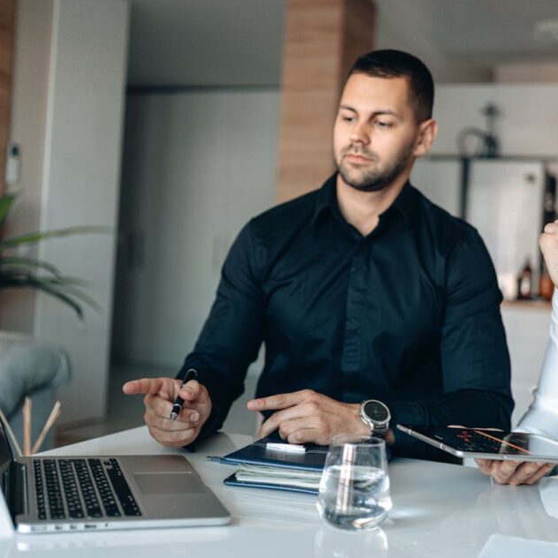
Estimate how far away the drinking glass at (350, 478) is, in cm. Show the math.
Opposite edges: (356, 439), (356, 531)
Real size ≈ 10.6 cm
Size in pixels = 531 - 439 = 92 px
Focal length ≈ 820 px
Depth = focal length · real size / size in pixels = 820 · 10.6 / 92 = 94.5 cm
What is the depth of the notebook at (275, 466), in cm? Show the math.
Opposite edges: (209, 458), (322, 469)
Real size ≈ 16.0 cm
Size in pixels = √((322 - 209)² + (469 - 458)²) = 114 px
Depth = focal length · real size / size in pixels = 820 · 16.0 / 114 = 115.1 cm
